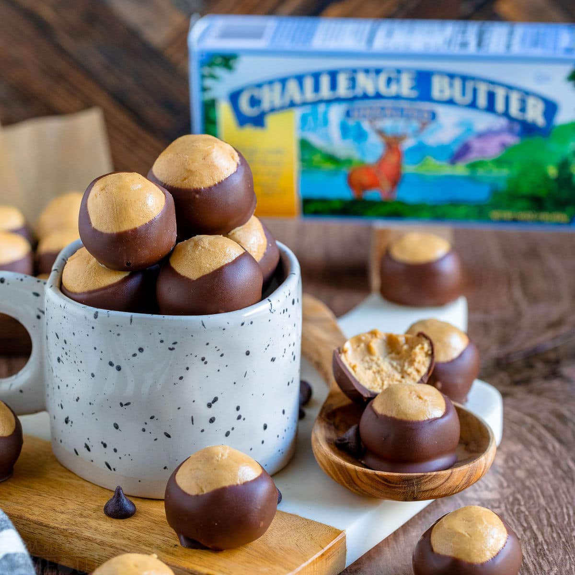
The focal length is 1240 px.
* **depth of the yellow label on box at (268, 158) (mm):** 522
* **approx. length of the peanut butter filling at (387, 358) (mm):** 29
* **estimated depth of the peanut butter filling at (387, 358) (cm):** 39.9
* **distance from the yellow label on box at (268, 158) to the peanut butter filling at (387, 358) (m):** 0.150
